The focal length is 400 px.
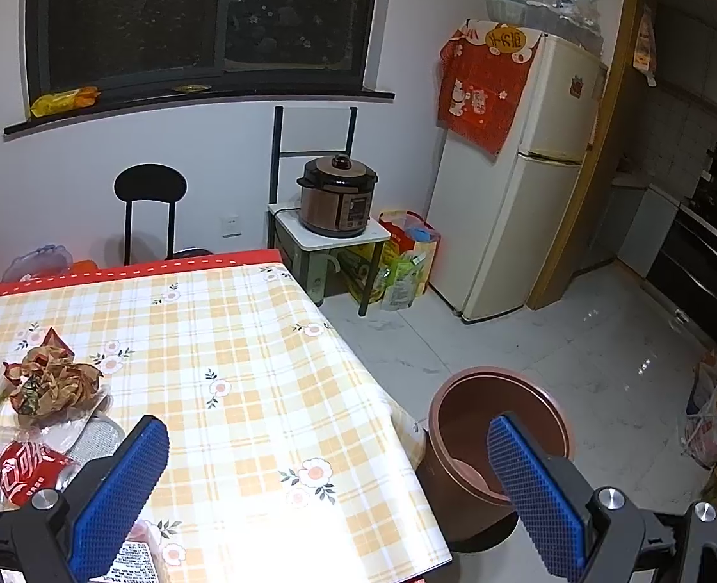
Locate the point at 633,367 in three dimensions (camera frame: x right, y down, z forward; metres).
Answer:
(1.601, 0.416, 1.843)

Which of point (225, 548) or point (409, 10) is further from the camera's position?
point (409, 10)

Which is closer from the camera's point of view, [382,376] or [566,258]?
[382,376]

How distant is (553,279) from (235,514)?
2047mm

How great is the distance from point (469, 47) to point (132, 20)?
1370 millimetres

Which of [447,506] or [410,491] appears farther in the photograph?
[447,506]

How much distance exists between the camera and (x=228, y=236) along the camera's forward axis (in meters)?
1.66

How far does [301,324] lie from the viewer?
60.6 centimetres

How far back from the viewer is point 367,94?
61.70 inches

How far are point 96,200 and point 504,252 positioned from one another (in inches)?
66.73

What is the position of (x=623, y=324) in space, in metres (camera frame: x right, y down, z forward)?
(1.757, 0.199, 2.172)

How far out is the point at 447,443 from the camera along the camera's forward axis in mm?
717

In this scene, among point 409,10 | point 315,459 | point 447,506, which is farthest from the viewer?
point 409,10

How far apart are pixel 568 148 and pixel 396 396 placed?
1277mm

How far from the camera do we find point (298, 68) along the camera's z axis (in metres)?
1.50

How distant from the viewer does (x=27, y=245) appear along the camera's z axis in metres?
1.13

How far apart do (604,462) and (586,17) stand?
6.039ft

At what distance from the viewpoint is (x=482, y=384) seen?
2.162 feet

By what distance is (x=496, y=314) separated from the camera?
6.438 feet

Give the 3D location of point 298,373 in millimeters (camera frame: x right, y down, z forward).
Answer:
(-83, 115, 537)

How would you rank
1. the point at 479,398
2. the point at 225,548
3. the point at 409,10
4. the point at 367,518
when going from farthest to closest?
the point at 409,10, the point at 479,398, the point at 367,518, the point at 225,548

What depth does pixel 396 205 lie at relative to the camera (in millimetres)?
2038

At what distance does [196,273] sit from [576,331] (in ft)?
6.73
